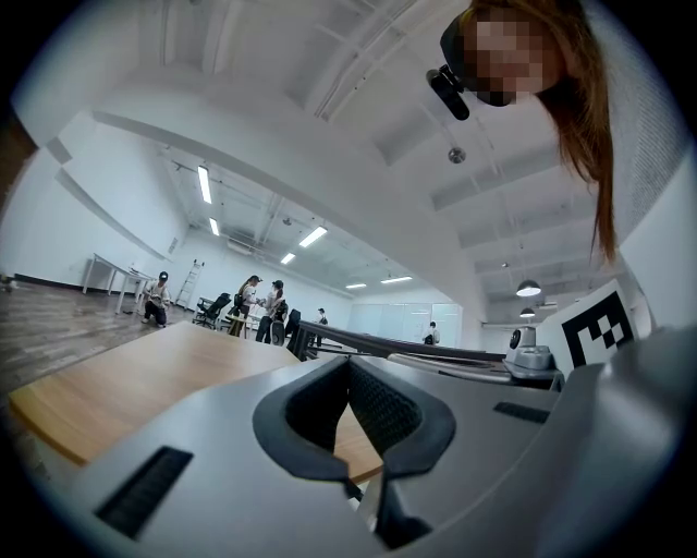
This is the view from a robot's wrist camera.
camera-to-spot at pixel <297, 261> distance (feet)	19
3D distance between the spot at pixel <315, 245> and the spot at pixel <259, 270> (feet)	7
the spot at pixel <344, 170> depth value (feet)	6
